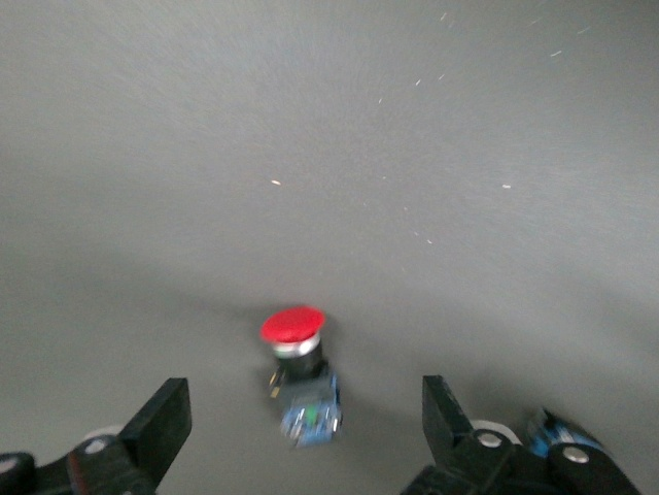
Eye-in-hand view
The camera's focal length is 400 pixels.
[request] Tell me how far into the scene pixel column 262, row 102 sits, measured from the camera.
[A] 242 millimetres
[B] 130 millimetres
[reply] [A] 242 millimetres
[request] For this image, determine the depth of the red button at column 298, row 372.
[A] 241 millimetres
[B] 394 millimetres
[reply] [A] 241 millimetres
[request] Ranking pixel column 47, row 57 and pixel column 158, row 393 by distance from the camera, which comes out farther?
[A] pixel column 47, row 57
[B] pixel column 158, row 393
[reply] [A] pixel column 47, row 57
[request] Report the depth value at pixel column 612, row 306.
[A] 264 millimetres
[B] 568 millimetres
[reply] [A] 264 millimetres
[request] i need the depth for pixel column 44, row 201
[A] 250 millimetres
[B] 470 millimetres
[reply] [A] 250 millimetres
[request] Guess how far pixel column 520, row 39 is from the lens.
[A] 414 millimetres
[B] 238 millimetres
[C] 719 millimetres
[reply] [B] 238 millimetres
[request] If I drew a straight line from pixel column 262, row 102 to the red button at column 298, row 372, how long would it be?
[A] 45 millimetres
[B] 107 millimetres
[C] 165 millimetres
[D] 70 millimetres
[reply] [C] 165 millimetres
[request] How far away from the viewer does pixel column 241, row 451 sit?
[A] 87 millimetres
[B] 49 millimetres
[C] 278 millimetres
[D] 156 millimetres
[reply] [C] 278 millimetres
